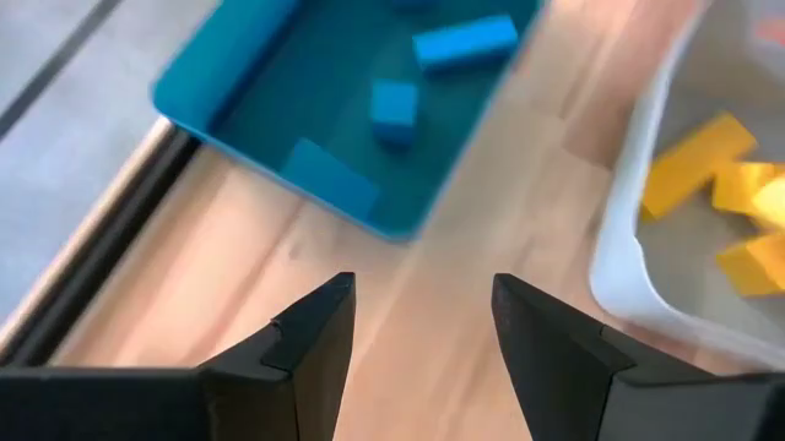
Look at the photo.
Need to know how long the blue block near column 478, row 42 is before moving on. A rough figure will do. Roughly 3 in.
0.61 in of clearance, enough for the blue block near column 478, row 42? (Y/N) N.
